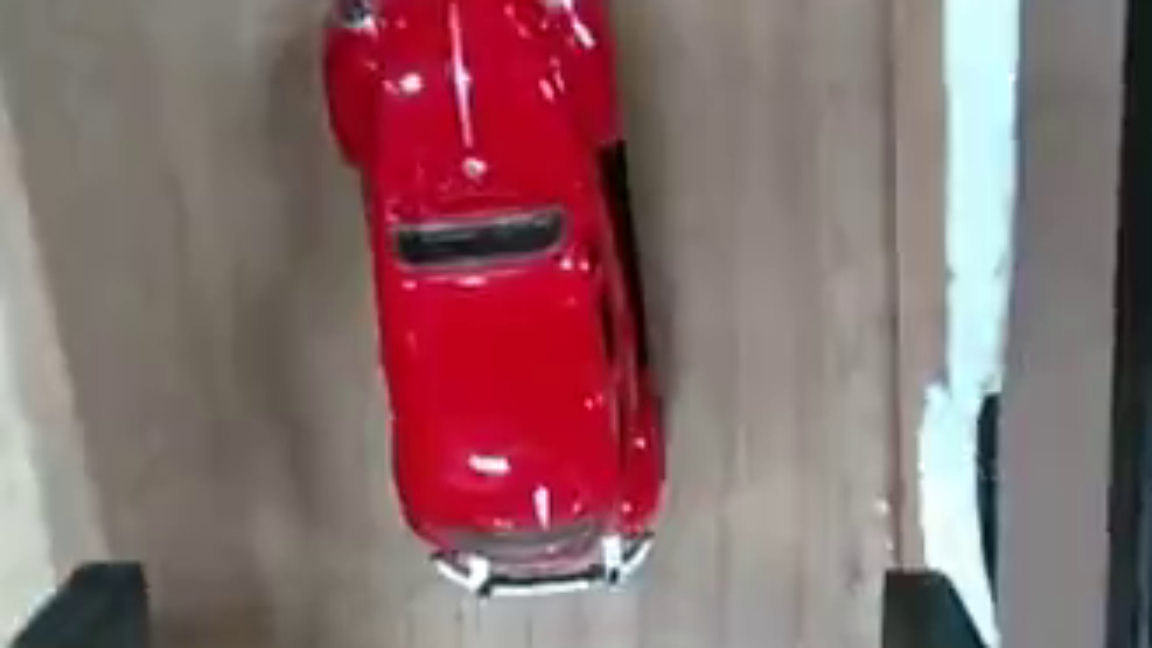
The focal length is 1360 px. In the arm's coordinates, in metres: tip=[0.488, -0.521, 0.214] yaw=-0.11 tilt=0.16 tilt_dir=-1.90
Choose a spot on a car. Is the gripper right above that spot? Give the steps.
Car: pixel (491, 309)
Where the gripper would land: (558, 387)
Error right in the picture: about -0.009 m
Error up in the picture: about 0.013 m
Picture right, in the arm's axes = (cos(yaw), sin(yaw)) = (cos(-0.11), sin(-0.11)) = (0.994, -0.110)
Picture up, in the arm's axes = (-sin(yaw), cos(yaw)) = (0.110, 0.994)
Move = error right * picture right + error up * picture up = -0.009 * (0.994, -0.110) + 0.013 * (0.110, 0.994) = (-0.008, 0.014) m
Goal = tip + move = (0.488, -0.521) + (-0.008, 0.014) = (0.480, -0.507) m
Distance to move = sqrt((-0.008)^2 + 0.014^2) = 0.016 m
Lined up (within 0.02 m)? 0.016 < 0.02, so yes
